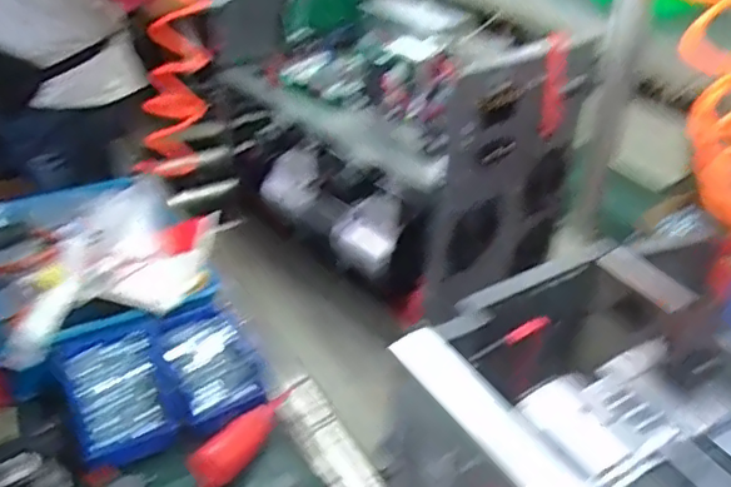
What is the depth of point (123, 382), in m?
0.823
